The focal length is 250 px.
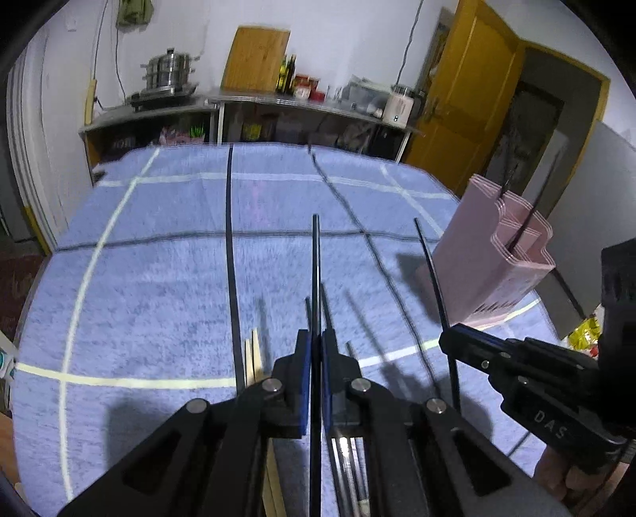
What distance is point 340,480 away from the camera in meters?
0.12

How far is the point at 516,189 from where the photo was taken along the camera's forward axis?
2593 millimetres

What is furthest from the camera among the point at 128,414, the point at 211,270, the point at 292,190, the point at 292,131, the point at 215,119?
the point at 292,131

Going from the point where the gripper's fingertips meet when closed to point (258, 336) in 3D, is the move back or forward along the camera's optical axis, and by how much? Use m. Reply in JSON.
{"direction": "forward", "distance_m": 0.056}

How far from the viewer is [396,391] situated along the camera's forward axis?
0.579ft

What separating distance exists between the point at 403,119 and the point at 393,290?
124.0 cm

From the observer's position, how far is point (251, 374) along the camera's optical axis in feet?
0.54

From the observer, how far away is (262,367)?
0.17 m

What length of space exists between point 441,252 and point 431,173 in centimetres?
159.5

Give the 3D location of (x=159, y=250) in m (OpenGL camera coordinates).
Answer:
(-0.160, 0.024, -0.217)

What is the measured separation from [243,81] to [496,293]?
1512mm

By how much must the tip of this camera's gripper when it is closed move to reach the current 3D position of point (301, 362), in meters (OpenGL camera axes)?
(-0.005, 0.000, 0.038)

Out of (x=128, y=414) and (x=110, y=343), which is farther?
(x=110, y=343)

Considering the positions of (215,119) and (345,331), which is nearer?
(345,331)

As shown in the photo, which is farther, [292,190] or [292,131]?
[292,131]

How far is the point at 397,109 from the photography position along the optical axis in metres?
1.02

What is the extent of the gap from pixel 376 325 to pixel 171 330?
17.8 cm

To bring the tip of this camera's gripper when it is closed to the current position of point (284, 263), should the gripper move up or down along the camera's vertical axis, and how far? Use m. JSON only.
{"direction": "up", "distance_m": 0.045}

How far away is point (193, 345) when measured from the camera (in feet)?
0.55

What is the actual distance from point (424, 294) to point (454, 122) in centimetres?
161.2

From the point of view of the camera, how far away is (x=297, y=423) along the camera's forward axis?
2.60 inches

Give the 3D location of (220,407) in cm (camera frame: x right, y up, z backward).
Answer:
(-3.2, -4.6, -7.0)

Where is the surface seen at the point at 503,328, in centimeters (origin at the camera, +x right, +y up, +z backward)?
(25.6, -7.5, -25.1)

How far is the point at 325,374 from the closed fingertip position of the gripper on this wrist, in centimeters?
4.5

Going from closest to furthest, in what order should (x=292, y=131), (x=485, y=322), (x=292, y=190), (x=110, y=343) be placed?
(x=110, y=343), (x=485, y=322), (x=292, y=190), (x=292, y=131)

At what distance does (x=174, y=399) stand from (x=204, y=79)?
5.195 feet

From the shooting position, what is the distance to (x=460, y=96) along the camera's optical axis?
41.23 inches
